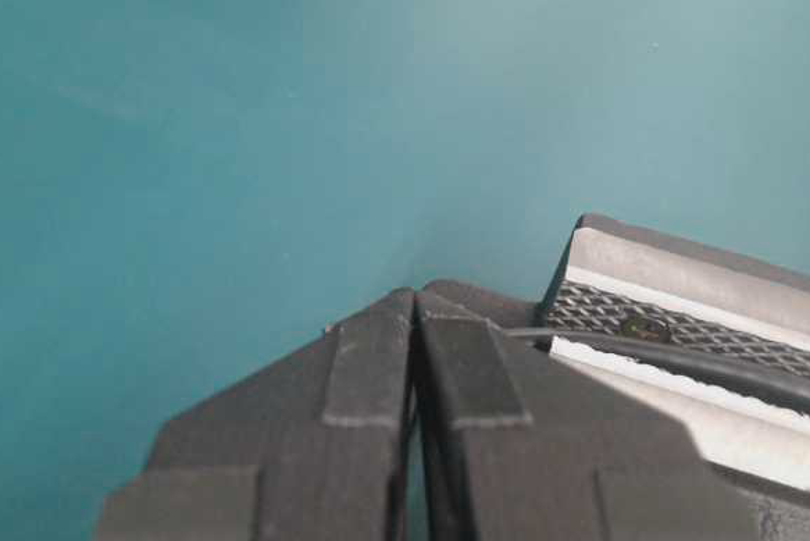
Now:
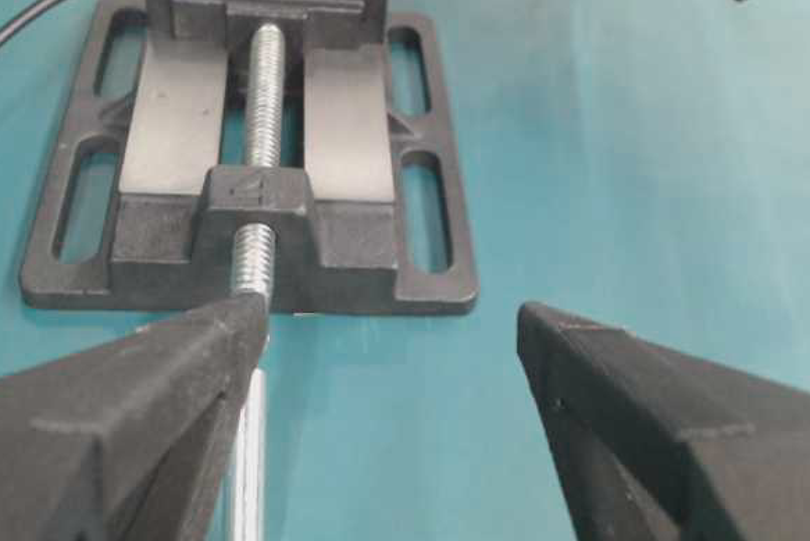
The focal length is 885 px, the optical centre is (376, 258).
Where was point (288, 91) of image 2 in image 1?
out of view
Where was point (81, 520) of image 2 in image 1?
on the gripper
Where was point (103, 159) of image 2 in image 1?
out of view
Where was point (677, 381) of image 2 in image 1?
on the gripper
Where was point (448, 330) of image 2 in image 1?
out of view
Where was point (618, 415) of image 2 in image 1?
on the gripper
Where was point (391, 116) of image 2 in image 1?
out of view
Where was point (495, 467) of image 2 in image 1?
out of view
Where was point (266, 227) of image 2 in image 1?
out of view
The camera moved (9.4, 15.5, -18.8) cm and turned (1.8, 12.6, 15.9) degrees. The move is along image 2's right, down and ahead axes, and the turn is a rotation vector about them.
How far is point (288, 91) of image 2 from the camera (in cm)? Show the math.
Match in image 1: out of view, so can't triangulate
Depth ≈ 39.9 cm
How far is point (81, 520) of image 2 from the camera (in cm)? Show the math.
Match in image 1: it moves with the camera, so can't triangulate
Depth ≈ 9.4 cm
